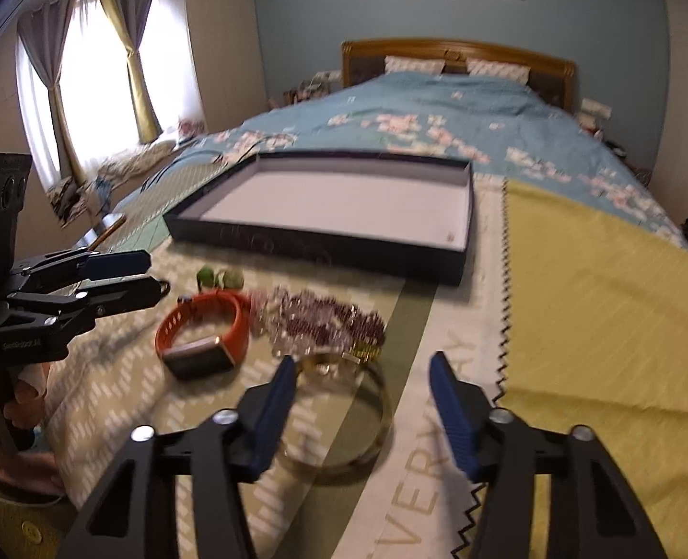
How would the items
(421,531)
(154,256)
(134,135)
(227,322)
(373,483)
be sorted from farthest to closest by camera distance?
1. (134,135)
2. (154,256)
3. (227,322)
4. (373,483)
5. (421,531)

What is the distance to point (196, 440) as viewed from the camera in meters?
0.063

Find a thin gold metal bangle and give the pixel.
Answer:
(360, 431)

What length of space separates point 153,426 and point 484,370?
197mm

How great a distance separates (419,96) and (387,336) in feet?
4.587

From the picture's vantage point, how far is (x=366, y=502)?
0.102 m

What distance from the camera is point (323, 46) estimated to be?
6.545 ft

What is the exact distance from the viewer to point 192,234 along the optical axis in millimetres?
268

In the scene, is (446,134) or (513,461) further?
(446,134)

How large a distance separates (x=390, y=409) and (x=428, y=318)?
0.065 metres

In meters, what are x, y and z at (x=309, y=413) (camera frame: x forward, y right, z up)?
(0.140, -0.018, -0.068)

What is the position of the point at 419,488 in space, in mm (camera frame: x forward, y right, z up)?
(103, 32, -93)

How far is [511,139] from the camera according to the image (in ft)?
2.575

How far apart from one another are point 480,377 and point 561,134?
127.6cm

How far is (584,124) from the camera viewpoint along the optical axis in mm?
1395

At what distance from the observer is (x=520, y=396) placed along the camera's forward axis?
12.6 centimetres

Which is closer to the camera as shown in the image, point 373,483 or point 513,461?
point 513,461

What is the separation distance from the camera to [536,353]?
14.4cm
